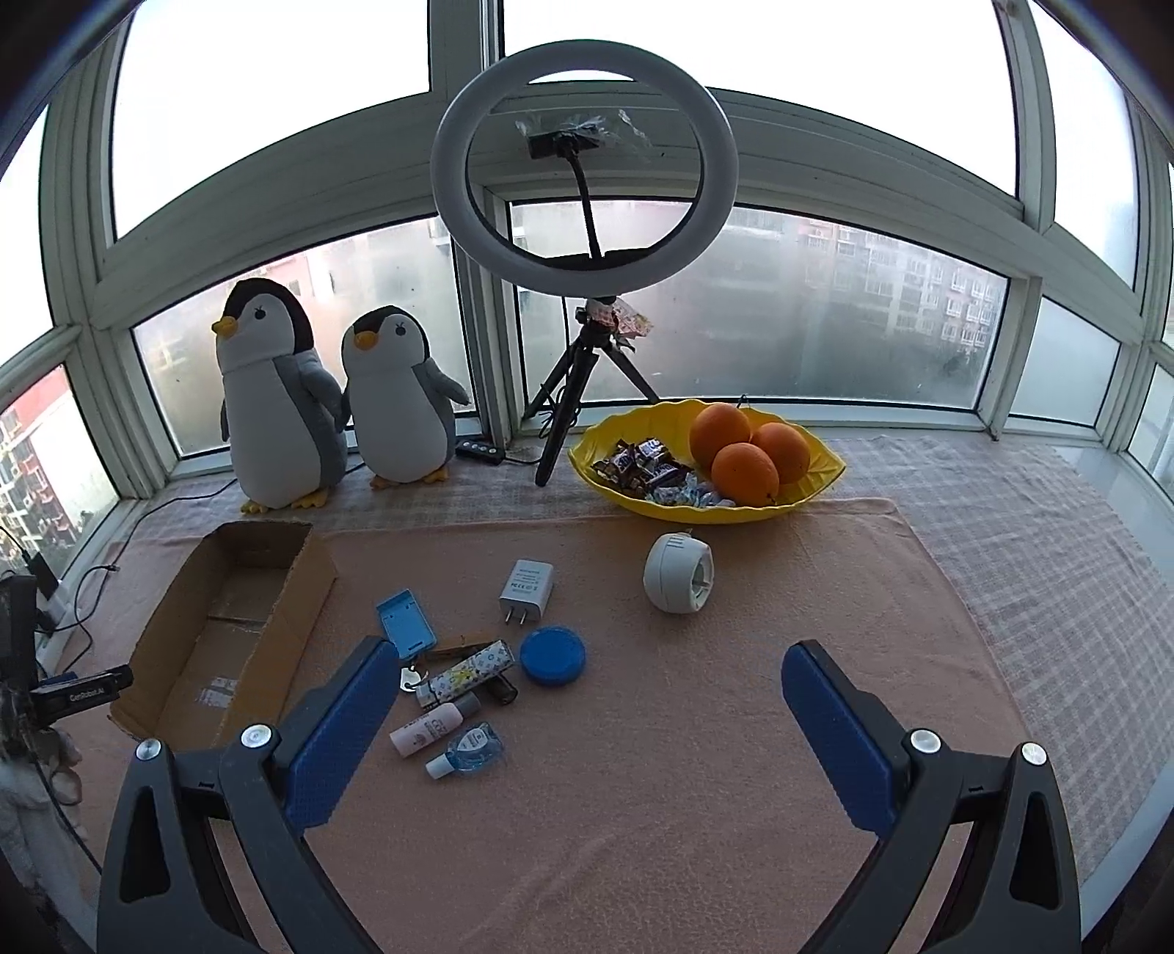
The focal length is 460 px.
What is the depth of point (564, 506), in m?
0.492
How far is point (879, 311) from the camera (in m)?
0.539
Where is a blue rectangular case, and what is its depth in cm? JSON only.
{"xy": [406, 623], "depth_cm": 35.7}
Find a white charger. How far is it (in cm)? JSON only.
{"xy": [525, 591], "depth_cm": 36.8}
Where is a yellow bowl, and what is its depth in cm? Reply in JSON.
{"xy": [814, 477], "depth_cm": 47.3}
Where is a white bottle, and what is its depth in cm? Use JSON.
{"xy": [432, 725], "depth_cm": 27.7}
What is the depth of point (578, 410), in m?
0.611
